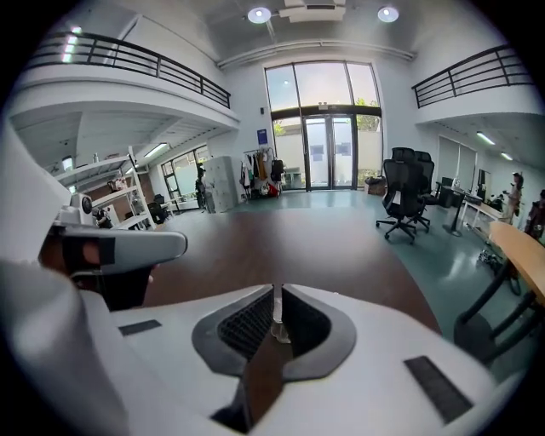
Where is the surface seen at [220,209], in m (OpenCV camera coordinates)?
(-1.883, -0.403, 4.212)

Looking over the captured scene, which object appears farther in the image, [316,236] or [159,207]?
[159,207]

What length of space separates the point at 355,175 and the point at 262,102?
141.82 inches

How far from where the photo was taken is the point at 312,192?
3903 millimetres

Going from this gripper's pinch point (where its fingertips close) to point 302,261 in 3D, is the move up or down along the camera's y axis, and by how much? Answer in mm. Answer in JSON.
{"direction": "down", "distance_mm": 52}

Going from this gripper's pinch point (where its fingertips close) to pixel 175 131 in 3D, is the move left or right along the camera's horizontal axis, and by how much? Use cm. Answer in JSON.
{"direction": "left", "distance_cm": 279.0}

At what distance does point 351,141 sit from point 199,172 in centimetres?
483.9

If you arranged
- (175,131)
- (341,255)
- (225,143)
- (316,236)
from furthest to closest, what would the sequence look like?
(225,143)
(175,131)
(316,236)
(341,255)

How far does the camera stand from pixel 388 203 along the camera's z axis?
128.9 cm

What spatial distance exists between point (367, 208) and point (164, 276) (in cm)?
313.9

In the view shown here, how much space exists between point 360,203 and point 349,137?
218.9 cm

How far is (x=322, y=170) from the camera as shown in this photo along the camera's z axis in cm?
378.4

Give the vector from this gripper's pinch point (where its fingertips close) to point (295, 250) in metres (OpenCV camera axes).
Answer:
(0.063, 0.033, 0.253)

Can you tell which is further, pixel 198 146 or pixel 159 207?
pixel 198 146

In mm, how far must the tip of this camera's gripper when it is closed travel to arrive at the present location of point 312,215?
466

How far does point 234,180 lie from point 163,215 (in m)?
2.57

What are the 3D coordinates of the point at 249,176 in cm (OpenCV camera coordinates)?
(-77.3, -129.1, 359.4)

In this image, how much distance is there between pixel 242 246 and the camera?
41.4 centimetres

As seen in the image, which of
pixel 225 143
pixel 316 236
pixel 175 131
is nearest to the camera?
pixel 316 236

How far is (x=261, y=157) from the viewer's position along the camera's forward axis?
3.40 m

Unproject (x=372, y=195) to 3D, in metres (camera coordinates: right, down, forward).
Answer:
(2.749, -0.718, 3.087)

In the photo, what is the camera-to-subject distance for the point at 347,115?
9.308 feet

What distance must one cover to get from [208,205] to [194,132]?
2454 mm

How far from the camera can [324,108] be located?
2.89m

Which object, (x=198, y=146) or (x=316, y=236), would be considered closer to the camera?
(x=316, y=236)

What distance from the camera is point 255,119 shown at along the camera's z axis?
125.83 inches

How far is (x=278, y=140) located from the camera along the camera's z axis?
361.0 cm
